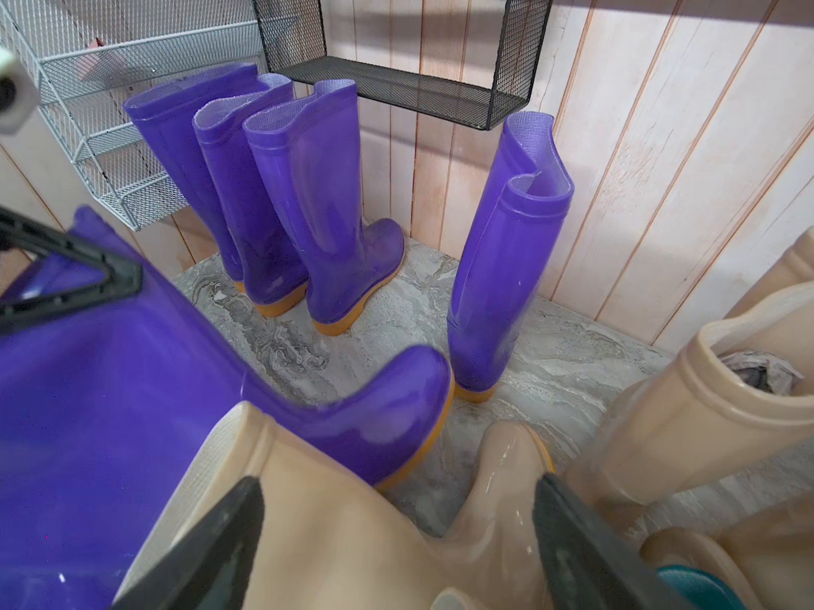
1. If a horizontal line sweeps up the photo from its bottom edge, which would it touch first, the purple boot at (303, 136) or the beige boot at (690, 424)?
the beige boot
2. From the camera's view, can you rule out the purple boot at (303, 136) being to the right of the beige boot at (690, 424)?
yes
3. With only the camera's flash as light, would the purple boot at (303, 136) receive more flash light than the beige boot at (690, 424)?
no
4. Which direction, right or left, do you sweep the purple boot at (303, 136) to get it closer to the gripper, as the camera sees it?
right
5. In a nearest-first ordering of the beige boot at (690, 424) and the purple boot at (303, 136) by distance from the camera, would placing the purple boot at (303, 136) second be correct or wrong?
correct
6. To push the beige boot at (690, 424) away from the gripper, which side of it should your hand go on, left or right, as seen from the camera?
left
